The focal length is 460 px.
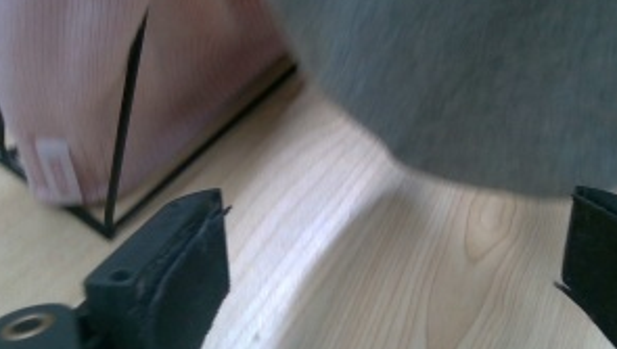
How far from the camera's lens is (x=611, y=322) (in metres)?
0.08

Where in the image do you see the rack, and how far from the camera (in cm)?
[118,136], 17.1 cm

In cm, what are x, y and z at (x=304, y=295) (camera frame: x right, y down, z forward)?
(-0.1, 5.0, 18.8)

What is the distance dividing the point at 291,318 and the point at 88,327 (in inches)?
4.80

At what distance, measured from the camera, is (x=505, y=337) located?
182 millimetres

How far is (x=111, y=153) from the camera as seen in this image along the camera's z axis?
0.598ft

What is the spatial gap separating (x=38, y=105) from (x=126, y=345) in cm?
11.8

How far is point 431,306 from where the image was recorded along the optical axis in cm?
18.9

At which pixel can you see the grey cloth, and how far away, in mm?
(534, 53), 125 mm

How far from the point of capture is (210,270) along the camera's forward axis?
9.2 centimetres

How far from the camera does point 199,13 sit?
0.20 meters

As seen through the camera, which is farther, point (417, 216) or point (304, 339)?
point (417, 216)

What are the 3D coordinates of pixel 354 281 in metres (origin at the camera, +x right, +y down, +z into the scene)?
(0.020, 0.046, 0.193)

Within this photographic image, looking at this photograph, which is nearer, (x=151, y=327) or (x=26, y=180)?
(x=151, y=327)

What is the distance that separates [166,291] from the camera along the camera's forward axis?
0.07m

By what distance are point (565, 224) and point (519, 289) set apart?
0.165 ft

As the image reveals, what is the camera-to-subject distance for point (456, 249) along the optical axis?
207 mm

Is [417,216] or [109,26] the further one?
[417,216]

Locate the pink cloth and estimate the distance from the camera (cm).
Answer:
[116,53], 14.5 cm

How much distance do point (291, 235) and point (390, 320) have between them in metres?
0.06
